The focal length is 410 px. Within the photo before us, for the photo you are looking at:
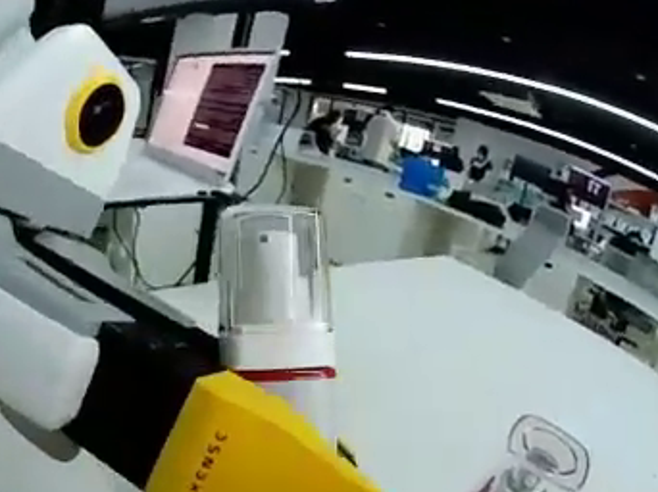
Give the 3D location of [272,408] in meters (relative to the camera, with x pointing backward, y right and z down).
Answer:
(-0.075, -0.011, 0.032)

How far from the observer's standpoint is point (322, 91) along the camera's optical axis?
535.0cm

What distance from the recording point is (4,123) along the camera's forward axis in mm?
80

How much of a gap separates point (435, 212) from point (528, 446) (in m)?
2.68

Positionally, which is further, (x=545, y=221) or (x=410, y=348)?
(x=545, y=221)

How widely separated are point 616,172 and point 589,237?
1167mm

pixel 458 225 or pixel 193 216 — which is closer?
pixel 193 216

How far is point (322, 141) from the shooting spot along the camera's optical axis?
14.026ft

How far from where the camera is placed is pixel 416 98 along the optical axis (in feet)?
17.56

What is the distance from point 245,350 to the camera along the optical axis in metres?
0.09

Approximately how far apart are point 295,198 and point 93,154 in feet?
12.24

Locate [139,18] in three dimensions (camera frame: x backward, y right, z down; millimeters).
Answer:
(-663, -353, -479)

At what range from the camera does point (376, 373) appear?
0.47m

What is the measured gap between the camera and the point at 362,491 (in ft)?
0.24

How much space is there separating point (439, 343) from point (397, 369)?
0.14m

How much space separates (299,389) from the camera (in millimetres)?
88

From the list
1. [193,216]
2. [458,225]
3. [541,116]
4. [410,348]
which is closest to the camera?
[410,348]

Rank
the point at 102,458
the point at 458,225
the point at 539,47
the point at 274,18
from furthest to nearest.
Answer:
the point at 274,18
the point at 539,47
the point at 458,225
the point at 102,458

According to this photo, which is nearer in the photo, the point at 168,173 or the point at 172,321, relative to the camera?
the point at 172,321

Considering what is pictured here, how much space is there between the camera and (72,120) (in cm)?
10.3

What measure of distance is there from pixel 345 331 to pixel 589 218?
4689mm

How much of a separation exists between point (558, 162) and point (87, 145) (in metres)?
5.66

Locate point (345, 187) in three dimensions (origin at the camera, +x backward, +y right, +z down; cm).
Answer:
(-297.7, 12.3, -43.3)
